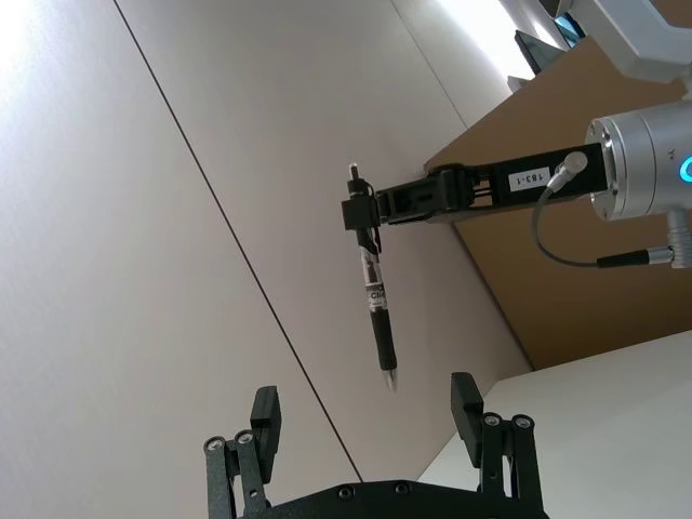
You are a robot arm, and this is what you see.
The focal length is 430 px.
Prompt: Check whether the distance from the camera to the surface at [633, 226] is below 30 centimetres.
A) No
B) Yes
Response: A

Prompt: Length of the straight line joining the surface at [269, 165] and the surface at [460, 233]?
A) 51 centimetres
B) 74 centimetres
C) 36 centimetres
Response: A

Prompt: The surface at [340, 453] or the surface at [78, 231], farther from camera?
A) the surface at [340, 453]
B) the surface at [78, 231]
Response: A

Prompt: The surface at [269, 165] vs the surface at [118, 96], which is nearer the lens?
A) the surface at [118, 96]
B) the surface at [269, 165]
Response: A

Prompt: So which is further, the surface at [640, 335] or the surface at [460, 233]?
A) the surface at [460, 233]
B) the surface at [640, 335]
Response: A

